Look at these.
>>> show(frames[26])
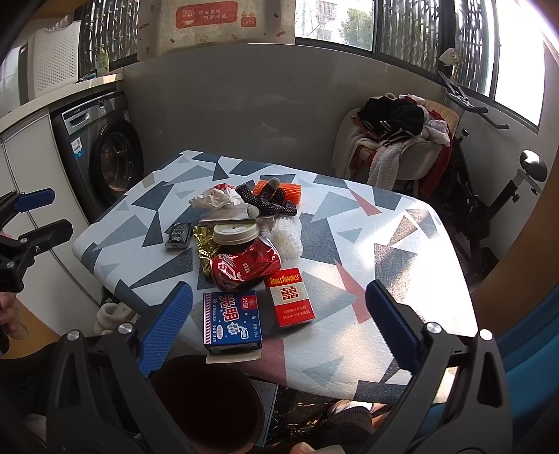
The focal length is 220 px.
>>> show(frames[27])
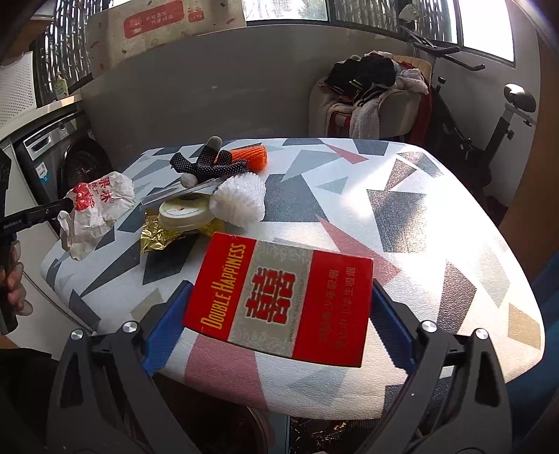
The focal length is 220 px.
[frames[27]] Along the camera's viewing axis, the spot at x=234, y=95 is 41.8 inches out.
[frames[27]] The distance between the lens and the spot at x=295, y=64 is 39.5 inches.
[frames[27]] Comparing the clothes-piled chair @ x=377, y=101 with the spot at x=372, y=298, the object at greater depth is the clothes-piled chair @ x=377, y=101.
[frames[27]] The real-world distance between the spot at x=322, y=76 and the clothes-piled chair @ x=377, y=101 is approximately 21.0 inches.
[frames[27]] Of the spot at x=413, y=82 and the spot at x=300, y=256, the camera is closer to the spot at x=300, y=256.
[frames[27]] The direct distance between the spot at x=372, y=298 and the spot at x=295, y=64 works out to 52.3 inches.
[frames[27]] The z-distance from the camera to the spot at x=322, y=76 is 42.5 inches.
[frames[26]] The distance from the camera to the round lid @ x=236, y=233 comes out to 14.0 inches.
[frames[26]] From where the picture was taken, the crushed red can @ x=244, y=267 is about 11.7 inches away.
